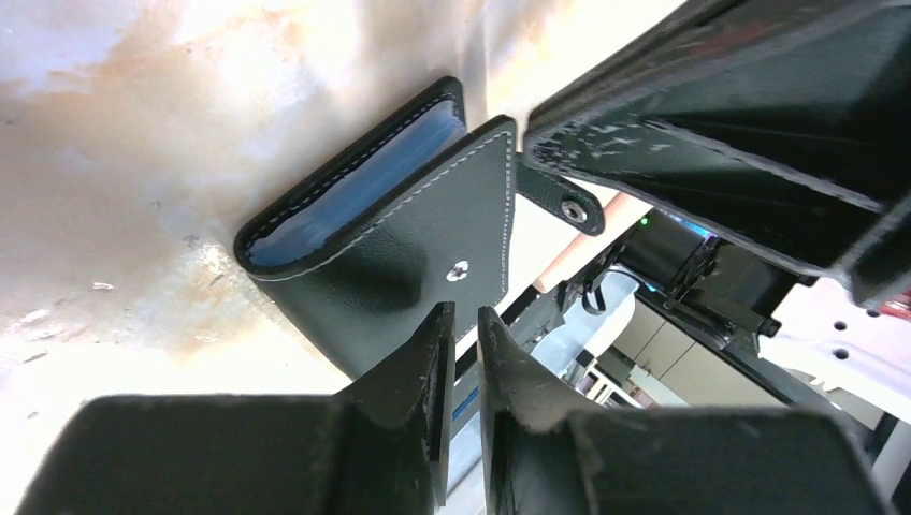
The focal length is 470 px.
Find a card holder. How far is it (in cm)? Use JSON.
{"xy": [377, 244], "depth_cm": 11.6}
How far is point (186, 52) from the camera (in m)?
0.075
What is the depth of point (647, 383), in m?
3.662
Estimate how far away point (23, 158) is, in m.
0.068
